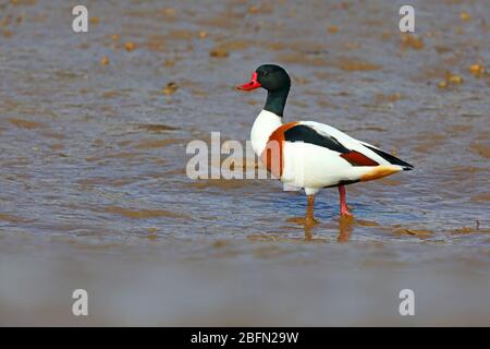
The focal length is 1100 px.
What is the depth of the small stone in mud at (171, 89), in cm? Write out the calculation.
Endpoints: (165, 93), (175, 82)
Real size ≈ 17.4 cm
Apparent size = √((175 - 165)² + (93 - 82)²) = 15 px
Distance from the camera = focal length × real size / apparent size = 1100 × 17.4 / 15 = 1276.0 cm
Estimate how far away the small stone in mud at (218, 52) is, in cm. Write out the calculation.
Endpoints: (209, 53), (228, 53)
Real size ≈ 24.5 cm
Apparent size = 228 - 209 = 19 px
Distance from the camera = focal length × real size / apparent size = 1100 × 24.5 / 19 = 1418.4 cm
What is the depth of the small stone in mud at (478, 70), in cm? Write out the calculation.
Endpoints: (469, 70), (484, 70)
Real size ≈ 18.9 cm
Apparent size = 484 - 469 = 15 px
Distance from the camera = focal length × real size / apparent size = 1100 × 18.9 / 15 = 1386.0 cm
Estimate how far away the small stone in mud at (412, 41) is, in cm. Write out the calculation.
Endpoints: (401, 38), (424, 44)
Real size ≈ 30.1 cm
Apparent size = √((424 - 401)² + (44 - 38)²) = 24 px
Distance from the camera = focal length × real size / apparent size = 1100 × 30.1 / 24 = 1379.6 cm
